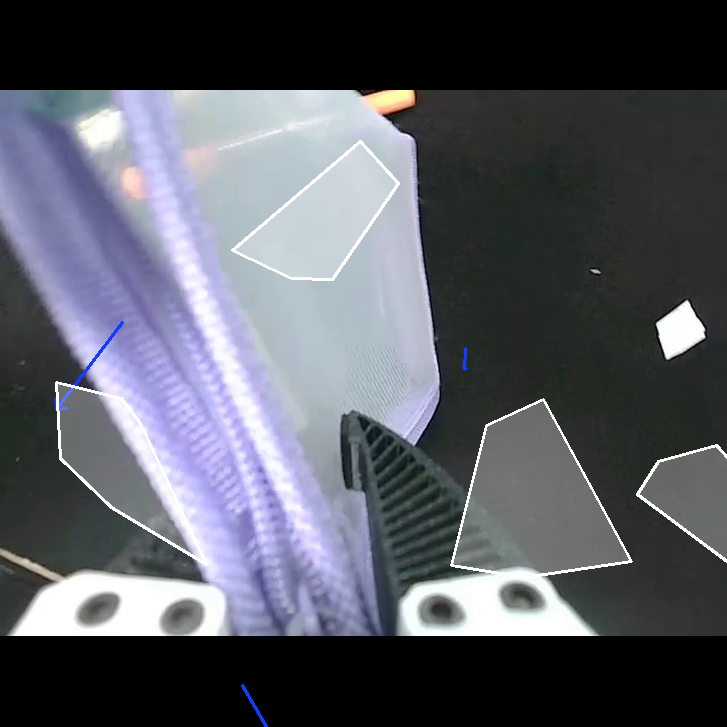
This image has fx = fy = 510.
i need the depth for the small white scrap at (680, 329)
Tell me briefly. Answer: Roughly 0.266 m.
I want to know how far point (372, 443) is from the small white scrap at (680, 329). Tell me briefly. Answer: 0.218 m or so.
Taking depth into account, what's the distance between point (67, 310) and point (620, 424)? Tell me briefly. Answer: Around 0.265 m.
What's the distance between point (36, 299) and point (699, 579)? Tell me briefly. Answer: approx 0.381 m
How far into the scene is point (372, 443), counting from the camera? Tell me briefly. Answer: Maybe 0.125 m.
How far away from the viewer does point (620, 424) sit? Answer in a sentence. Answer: That's 0.273 m.
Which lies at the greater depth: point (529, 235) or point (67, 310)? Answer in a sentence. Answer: I'd go with point (529, 235).
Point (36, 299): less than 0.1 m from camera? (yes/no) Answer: no
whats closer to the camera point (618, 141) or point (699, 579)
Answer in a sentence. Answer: Point (618, 141) is nearer.
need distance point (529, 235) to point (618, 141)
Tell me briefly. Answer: approx 0.060 m
